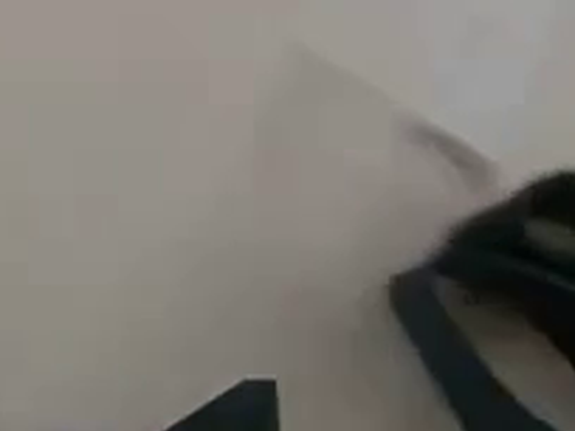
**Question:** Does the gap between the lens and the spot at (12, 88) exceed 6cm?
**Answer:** yep

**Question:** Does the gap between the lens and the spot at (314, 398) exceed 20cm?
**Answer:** nope

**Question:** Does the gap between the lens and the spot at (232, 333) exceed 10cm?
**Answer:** yep

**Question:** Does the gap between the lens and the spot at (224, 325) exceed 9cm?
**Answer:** yep

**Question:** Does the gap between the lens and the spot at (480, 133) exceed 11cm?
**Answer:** yep

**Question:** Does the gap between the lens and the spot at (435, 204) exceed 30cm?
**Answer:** nope

